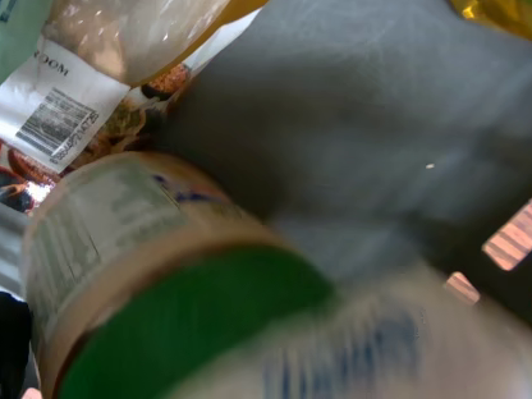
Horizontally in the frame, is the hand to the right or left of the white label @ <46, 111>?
Right.
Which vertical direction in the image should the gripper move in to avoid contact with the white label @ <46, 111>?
Down.
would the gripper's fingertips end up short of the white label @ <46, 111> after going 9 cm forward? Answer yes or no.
No.
